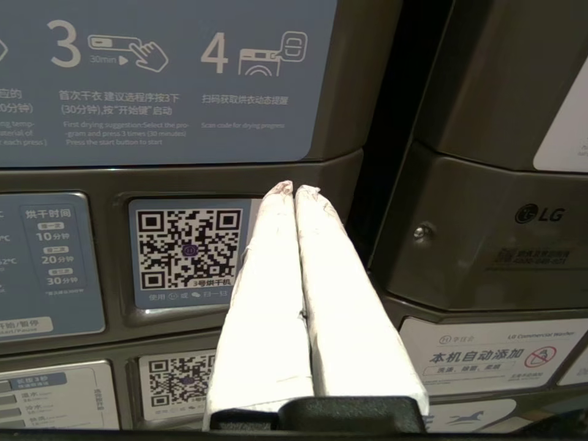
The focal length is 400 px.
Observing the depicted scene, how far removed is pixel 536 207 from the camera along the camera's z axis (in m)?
0.299

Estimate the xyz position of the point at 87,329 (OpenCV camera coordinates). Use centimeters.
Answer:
(-13.7, 7.2, 25.2)

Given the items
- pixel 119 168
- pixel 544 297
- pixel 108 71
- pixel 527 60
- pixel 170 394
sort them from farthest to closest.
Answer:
pixel 544 297, pixel 170 394, pixel 527 60, pixel 119 168, pixel 108 71

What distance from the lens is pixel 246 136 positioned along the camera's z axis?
0.214m

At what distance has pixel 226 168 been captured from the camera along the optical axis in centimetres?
22.1

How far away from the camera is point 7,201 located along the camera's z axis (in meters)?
0.188

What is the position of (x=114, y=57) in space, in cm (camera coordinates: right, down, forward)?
(-8.0, -7.3, 17.2)

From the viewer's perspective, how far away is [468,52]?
25.4 cm

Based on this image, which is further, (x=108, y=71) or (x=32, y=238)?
(x=32, y=238)

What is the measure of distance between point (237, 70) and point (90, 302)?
6.58 inches

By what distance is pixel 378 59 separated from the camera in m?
0.230

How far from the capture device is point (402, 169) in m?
0.317

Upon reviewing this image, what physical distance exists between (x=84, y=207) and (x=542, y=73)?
10.61 inches

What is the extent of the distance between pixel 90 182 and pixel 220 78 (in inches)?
3.36

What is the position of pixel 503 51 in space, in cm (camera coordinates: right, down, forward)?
(12.0, -9.8, 24.3)

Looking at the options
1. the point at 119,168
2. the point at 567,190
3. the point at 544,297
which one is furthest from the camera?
the point at 544,297

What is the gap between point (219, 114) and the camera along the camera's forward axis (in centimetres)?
20.2

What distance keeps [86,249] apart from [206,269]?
7.5 cm

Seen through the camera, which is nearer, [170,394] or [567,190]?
[567,190]

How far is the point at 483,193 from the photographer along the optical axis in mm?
288

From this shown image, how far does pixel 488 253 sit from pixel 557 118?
105mm

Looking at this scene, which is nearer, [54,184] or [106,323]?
[54,184]

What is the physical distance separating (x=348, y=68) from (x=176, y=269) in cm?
15.6
